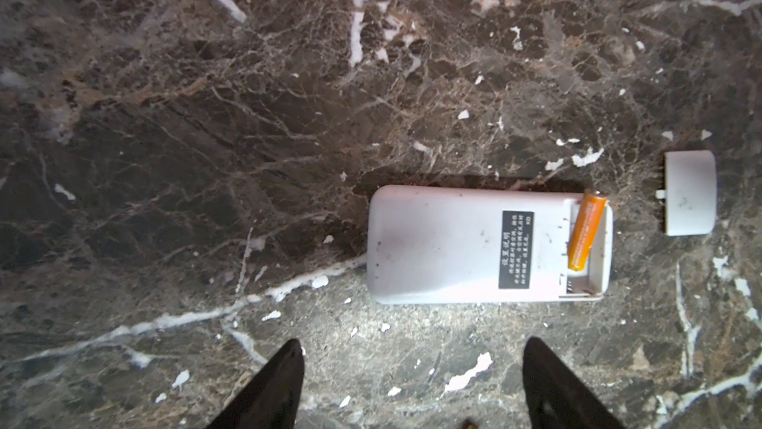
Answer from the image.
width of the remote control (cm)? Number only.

5.3

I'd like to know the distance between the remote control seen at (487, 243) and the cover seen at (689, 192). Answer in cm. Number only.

14.0

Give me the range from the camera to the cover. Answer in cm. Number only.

18.5

